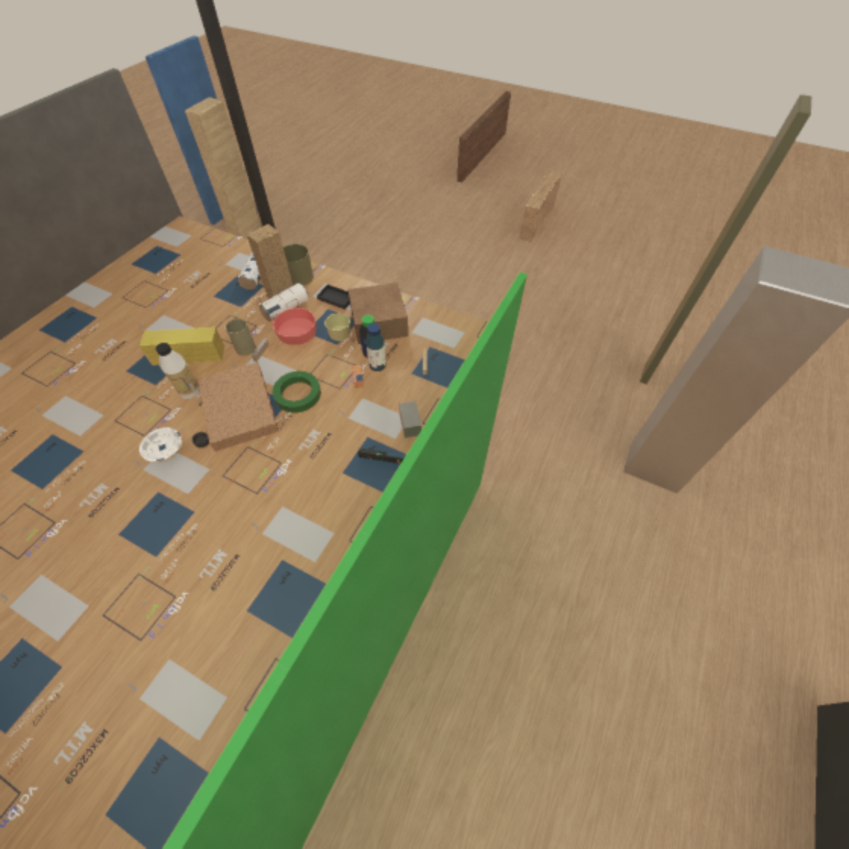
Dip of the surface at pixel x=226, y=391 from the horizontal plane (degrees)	0
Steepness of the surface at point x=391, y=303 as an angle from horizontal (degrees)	0
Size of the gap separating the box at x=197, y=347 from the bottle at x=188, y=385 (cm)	6.9
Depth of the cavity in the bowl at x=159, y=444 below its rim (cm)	2.7
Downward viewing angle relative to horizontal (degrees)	55
